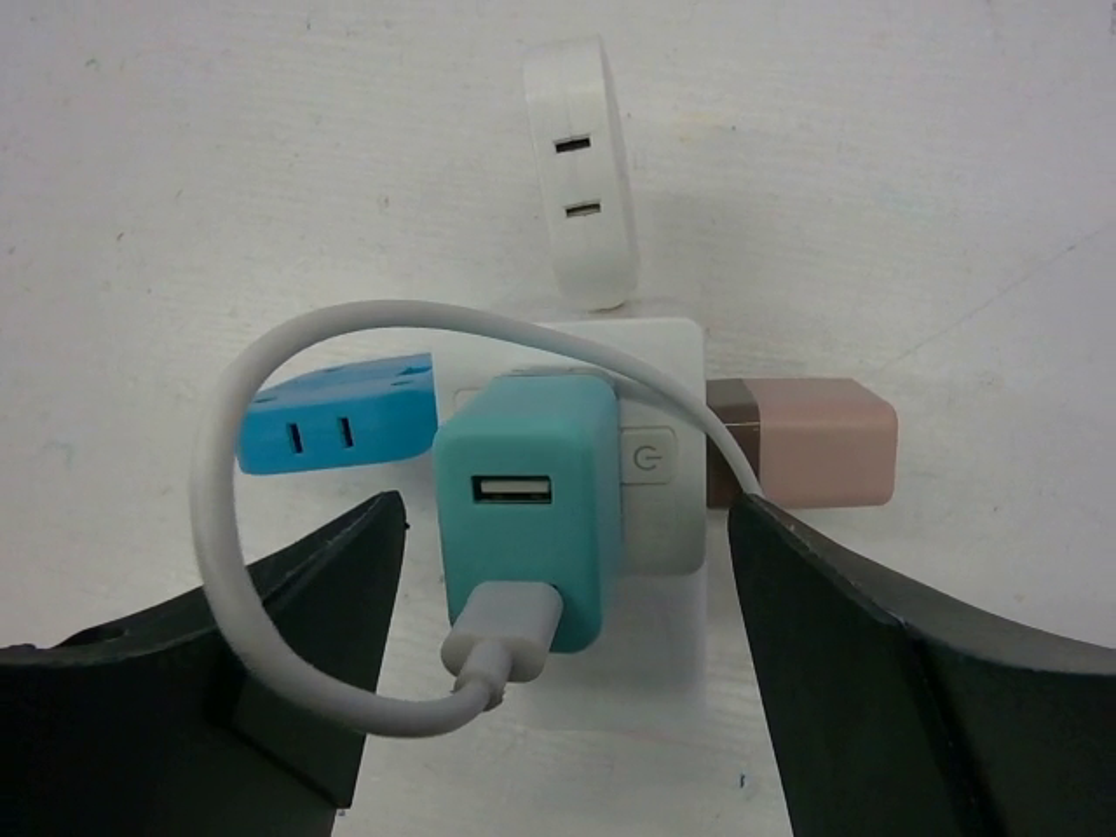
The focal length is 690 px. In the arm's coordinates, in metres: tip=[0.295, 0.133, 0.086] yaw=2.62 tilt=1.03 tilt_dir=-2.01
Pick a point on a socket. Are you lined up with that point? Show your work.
Socket: pixel (660, 445)
Where the gripper would land if lowered vertically: (565, 511)
Gap right in the image ≈ 0.021 m
Gap up in the image ≈ 0.014 m
Image right, in the arm's axes = (cos(yaw), sin(yaw)) = (cos(2.62), sin(2.62)) = (-0.867, 0.498)
Image up, in the arm's axes = (-sin(yaw), cos(yaw)) = (-0.498, -0.867)
Move = gap right · image right + gap up · image up = 0.021 · (-0.867, 0.498) + 0.014 · (-0.498, -0.867) = (-0.025, -0.002) m
Target = tip + move = (0.295, 0.133) + (-0.025, -0.002) = (0.270, 0.131) m
Length of the move = √((-0.025)² + (-0.002)²) = 0.025 m
Lined up (within 0.02 m)? 0.025 ≥ 0.02, so no
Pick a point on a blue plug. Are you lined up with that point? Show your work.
Blue plug: pixel (354, 414)
Where the gripper would land if lowered vertically: (565, 511)
Gap right in the image ≈ -0.048 m
Gap up in the image ≈ 0.022 m
Image right, in the arm's axes = (cos(yaw), sin(yaw)) = (cos(2.62), sin(2.62)) = (-0.867, 0.498)
Image up, in the arm's axes = (-sin(yaw), cos(yaw)) = (-0.498, -0.867)
Move = gap right · image right + gap up · image up = -0.048 · (-0.867, 0.498) + 0.022 · (-0.498, -0.867) = (0.031, -0.043) m
Target = tip + move = (0.295, 0.133) + (0.031, -0.043) = (0.326, 0.090) m
Length of the move = √(0.031² + (-0.043)²) = 0.053 m
Lined up (within 0.02 m)? 0.053 ≥ 0.02, so no
